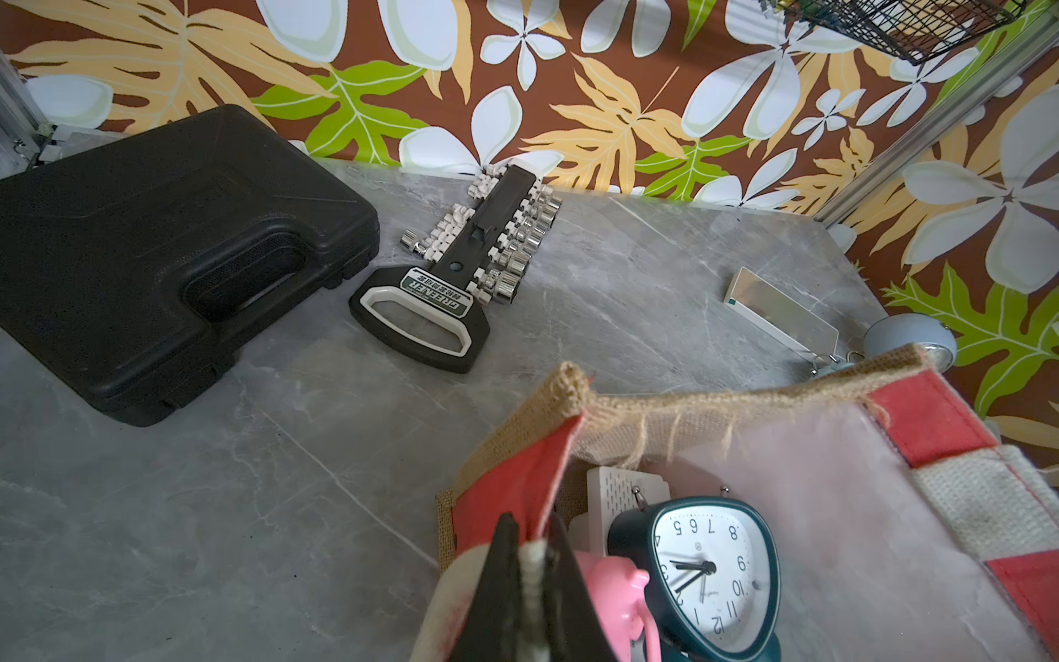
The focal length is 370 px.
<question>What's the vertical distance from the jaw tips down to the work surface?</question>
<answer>I'd estimate 22.5 centimetres.</answer>
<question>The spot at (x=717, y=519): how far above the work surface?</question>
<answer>Its height is 11.7 centimetres.</answer>
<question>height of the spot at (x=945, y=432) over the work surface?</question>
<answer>Its height is 23.2 centimetres.</answer>
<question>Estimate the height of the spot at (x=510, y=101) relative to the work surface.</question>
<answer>It's 8.6 centimetres up.</answer>
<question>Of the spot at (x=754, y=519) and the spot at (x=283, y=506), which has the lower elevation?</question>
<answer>The spot at (x=283, y=506) is lower.</answer>
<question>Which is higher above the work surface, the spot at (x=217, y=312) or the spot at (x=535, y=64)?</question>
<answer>It's the spot at (x=535, y=64).</answer>
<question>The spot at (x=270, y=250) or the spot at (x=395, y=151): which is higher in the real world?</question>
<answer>The spot at (x=270, y=250) is higher.</answer>
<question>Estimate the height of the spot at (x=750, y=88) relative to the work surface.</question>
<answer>Its height is 16.3 centimetres.</answer>
